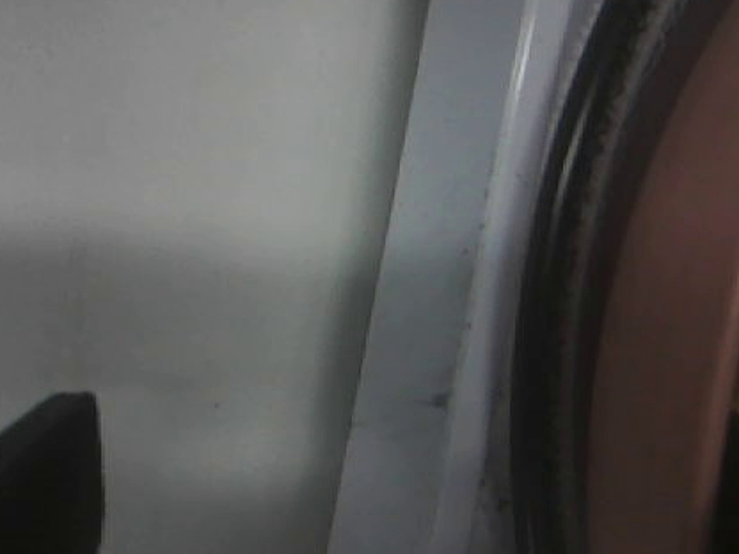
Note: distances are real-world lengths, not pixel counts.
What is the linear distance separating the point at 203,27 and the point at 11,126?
0.037 meters

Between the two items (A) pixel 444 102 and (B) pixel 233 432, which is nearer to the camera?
(A) pixel 444 102

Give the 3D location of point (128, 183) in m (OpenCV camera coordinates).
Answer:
(-0.042, -0.016, 0.154)

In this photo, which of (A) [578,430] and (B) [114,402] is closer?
(A) [578,430]

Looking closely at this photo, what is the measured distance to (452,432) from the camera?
0.442ft

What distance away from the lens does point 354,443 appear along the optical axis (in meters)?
0.158

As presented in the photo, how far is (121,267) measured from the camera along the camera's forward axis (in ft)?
0.512

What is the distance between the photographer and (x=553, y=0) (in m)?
0.131

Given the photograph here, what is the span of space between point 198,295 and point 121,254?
1.6 cm

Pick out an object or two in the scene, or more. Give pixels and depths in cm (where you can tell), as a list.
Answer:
- dark turntable ring (578,189)
- pink plate (691,277): 11.3 cm

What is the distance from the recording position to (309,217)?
0.561 feet

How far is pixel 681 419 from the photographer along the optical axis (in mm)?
110

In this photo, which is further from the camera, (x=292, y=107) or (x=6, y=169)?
(x=292, y=107)

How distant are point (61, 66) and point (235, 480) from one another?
0.271 ft

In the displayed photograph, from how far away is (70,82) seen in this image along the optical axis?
0.146m

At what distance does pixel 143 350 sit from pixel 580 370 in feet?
0.252

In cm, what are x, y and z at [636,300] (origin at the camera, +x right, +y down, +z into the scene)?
(3.7, 0.3, 12.3)

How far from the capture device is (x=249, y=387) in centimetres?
17.1
